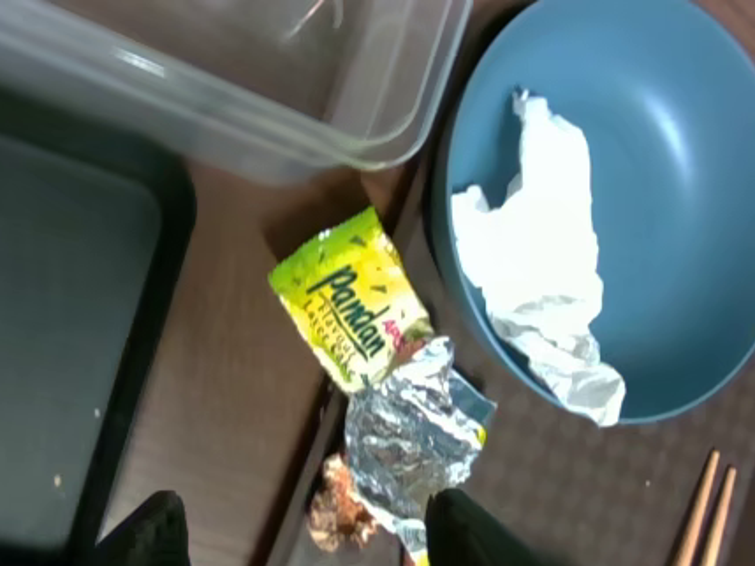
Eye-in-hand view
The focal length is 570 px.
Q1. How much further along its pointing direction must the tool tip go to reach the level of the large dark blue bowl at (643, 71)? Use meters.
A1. 0.251 m

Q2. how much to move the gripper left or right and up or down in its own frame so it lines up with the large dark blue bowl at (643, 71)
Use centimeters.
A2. 17.4 cm right and 5.8 cm up

